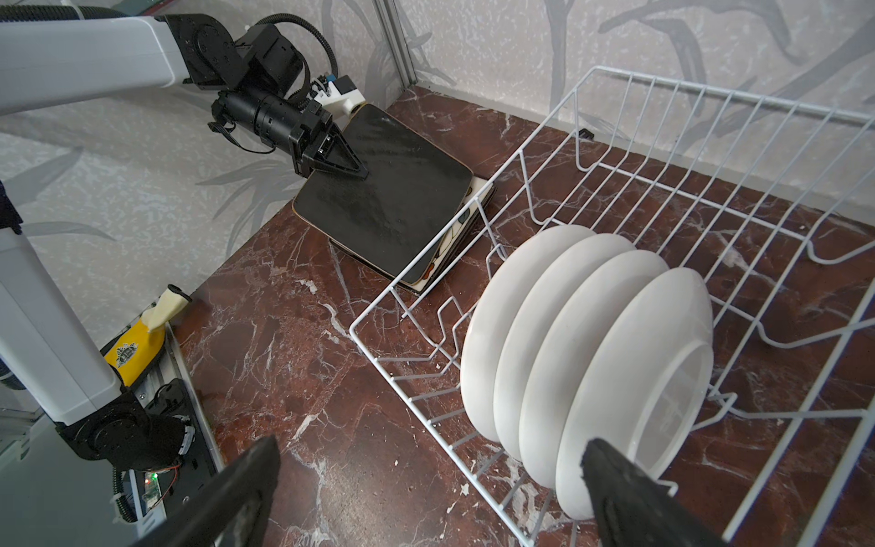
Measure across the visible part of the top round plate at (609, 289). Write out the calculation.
True size ≈ 16.5 cm
Edge pixels: (523, 462), (634, 250)
Size in pixels = √((634 − 523)² + (462 − 250)²) = 239 px
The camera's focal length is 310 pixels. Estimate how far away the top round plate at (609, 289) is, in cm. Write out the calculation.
Depth = focal length × true size ÷ size in pixels = 310 × 16.5 ÷ 239 = 21.4 cm
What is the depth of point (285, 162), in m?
0.68
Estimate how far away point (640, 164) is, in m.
0.45
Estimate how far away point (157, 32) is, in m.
0.31
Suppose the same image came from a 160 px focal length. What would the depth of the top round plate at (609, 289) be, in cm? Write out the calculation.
Depth = focal length × true size ÷ size in pixels = 160 × 16.5 ÷ 239 = 11.0 cm
